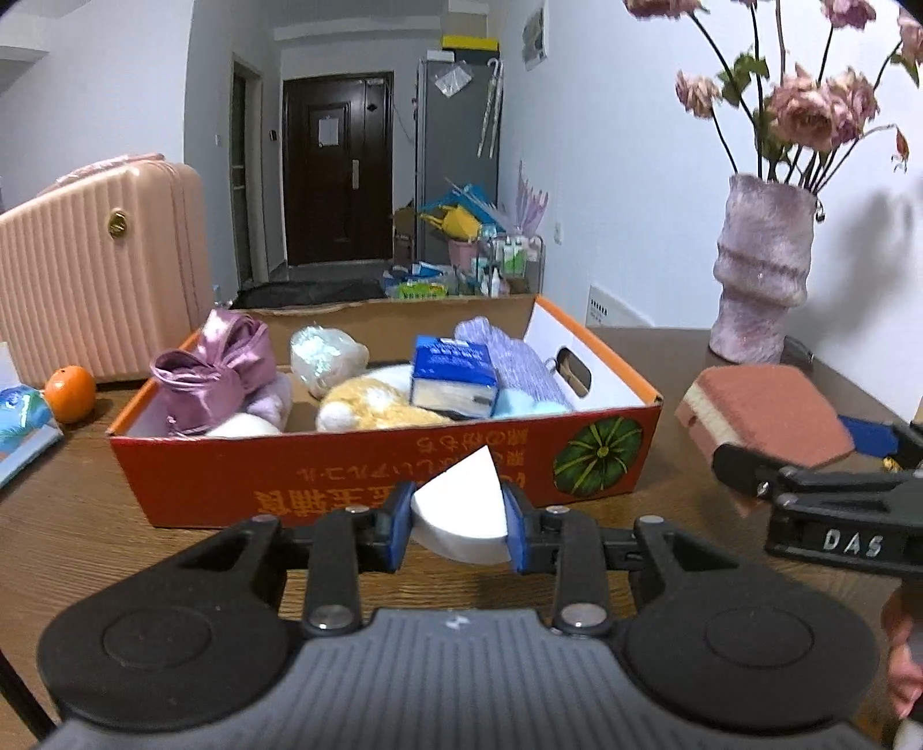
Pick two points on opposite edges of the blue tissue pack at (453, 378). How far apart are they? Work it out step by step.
Real size ≈ 5.3 cm
Edges: (412, 373), (498, 384)
Size in the image = √((498 − 412)² + (384 − 373)²) = 87 px
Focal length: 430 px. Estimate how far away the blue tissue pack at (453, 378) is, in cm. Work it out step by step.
Depth = focal length × real size / size in the image = 430 × 5.3 / 87 = 26.2 cm
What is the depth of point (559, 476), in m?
0.24
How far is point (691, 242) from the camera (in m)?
0.89
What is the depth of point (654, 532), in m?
0.09
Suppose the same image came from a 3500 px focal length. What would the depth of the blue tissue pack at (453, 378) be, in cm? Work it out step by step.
Depth = focal length × real size / size in the image = 3500 × 5.3 / 87 = 213.2 cm
